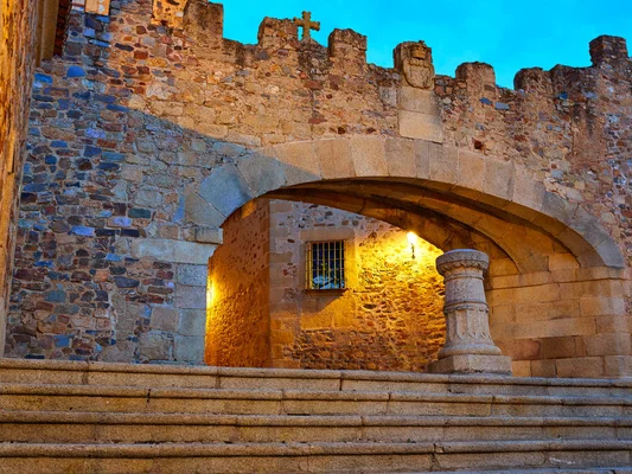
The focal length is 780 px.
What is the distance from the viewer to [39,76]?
294 inches

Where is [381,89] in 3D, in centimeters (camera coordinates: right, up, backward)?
(74, 168, -891)

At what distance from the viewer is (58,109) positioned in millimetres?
7470

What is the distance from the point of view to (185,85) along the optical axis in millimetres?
7999

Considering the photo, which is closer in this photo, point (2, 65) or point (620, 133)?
point (2, 65)

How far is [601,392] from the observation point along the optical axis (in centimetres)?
631

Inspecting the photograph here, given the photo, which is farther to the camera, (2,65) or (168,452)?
(168,452)

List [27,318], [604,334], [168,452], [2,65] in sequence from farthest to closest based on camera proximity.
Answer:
1. [604,334]
2. [27,318]
3. [168,452]
4. [2,65]

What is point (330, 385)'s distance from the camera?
17.0ft

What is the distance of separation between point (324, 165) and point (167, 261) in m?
2.02

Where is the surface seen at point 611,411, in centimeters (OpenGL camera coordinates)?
(219, -130, -582)

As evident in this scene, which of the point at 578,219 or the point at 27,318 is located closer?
the point at 27,318

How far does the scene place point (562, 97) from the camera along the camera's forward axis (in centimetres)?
981

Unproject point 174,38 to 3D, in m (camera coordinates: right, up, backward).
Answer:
(-1.46, 2.05, -8.12)

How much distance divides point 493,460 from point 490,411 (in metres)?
0.76

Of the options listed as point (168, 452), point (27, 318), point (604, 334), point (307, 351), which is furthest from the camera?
point (307, 351)

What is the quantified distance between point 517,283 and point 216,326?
7.57 m

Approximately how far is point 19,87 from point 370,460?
9.12 feet

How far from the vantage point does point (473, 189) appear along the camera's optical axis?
8.94 metres

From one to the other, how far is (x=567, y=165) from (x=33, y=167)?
610cm

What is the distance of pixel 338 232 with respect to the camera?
13873 millimetres

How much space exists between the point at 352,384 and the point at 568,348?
495 cm

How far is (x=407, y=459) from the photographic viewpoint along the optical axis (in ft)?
14.6
